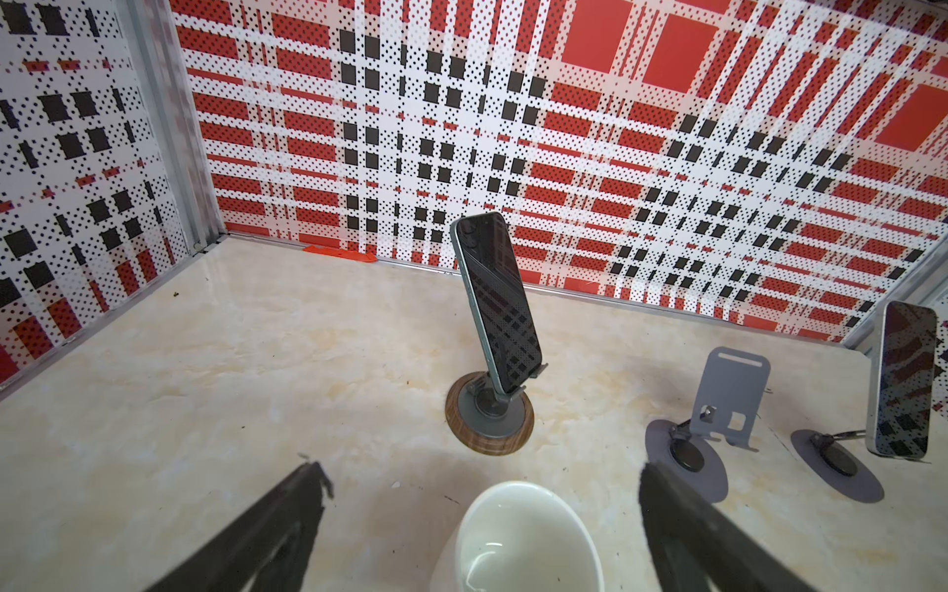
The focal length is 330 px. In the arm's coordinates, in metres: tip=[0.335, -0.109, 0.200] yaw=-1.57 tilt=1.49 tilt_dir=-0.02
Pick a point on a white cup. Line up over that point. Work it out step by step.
White cup: pixel (524, 537)
Where the gripper would land: below the picture
Offset right in the picture ≈ 0.059 m
Offset up in the picture ≈ 0.052 m
Picture right, in the arm's axes = (cos(yaw), sin(yaw)) = (cos(-1.57), sin(-1.57)) = (0.001, -1.000)
Picture up, in the arm's axes = (-sin(yaw), cos(yaw)) = (1.000, 0.001)
Move = offset right × picture right + offset up × picture up = 0.059 × (0.001, -1.000) + 0.052 × (1.000, 0.001) = (0.052, -0.059) m
New position = tip + move = (0.335, -0.109) + (0.052, -0.059) = (0.387, -0.168) m
Distance to move = √(0.052² + (-0.059)²) = 0.079 m
Already lined up (within 0.02 m)? 0.079 ≥ 0.02, so no
